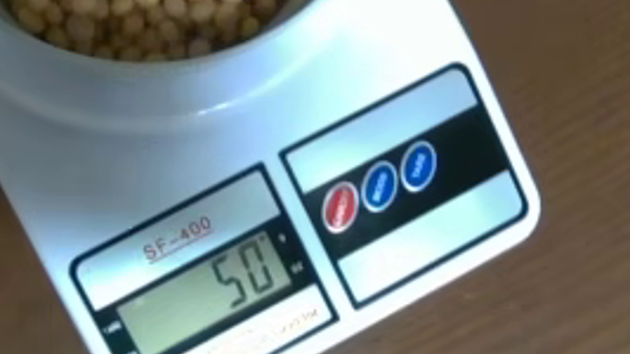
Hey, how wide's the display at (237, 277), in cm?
roughly 1.9 centimeters
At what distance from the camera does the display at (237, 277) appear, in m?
Estimated at 0.238 meters.
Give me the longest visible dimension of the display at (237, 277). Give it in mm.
52 millimeters or so.
